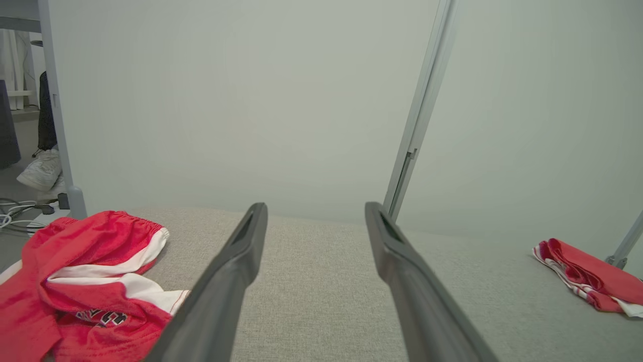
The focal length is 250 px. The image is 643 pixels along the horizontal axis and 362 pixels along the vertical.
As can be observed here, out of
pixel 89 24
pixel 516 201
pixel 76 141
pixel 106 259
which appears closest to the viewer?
pixel 106 259

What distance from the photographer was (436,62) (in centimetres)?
68.9

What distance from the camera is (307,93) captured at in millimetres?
684

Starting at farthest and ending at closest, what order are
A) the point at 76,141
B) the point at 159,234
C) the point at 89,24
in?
the point at 76,141 > the point at 89,24 > the point at 159,234

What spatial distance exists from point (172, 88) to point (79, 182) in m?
0.432

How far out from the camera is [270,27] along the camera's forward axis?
0.620 metres

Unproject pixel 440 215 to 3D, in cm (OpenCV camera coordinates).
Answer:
(41.4, 8.8, 86.8)

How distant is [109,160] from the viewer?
70.6 cm

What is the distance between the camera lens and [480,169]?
81.1cm

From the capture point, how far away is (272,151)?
2.401 ft

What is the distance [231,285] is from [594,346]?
0.457m

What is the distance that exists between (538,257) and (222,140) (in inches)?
32.26

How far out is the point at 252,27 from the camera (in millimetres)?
617

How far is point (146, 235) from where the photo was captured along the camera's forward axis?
1.050 ft

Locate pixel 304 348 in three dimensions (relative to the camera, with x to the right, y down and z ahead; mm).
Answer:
(-18, 151, 234)

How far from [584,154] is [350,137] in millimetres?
814

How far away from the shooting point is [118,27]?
0.589 meters

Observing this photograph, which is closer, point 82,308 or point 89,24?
point 82,308

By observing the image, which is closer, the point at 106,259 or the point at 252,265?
the point at 252,265

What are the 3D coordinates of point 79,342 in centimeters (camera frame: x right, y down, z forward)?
(-20.0, 12.4, 18.8)

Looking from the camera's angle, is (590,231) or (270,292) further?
(590,231)

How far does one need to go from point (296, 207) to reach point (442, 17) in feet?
2.218

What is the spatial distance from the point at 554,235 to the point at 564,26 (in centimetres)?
71.6
